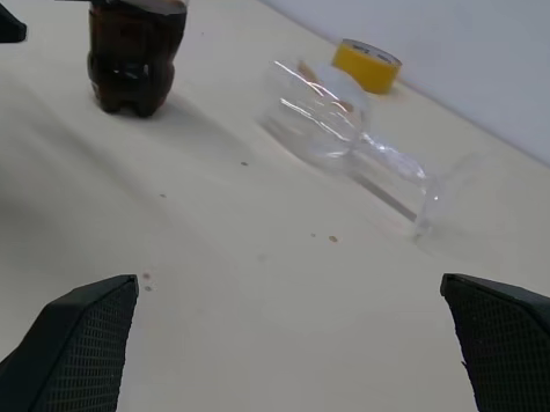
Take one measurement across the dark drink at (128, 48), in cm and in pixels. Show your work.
Physical size ≈ 5.6 cm
Edge pixels: (90, 43), (174, 55)
Size in pixels = √((174 − 90)² + (55 − 43)²) = 85 px
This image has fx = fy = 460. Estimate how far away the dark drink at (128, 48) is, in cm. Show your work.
Distance from the camera = focal length × physical size ÷ size in pixels = 460 × 5.6 ÷ 85 = 30.3 cm
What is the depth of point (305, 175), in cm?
35.1
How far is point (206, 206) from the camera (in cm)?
27.6
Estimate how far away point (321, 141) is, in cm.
40.6
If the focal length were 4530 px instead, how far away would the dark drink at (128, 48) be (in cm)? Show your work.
Distance from the camera = focal length × physical size ÷ size in pixels = 4530 × 5.6 ÷ 85 = 298.4 cm
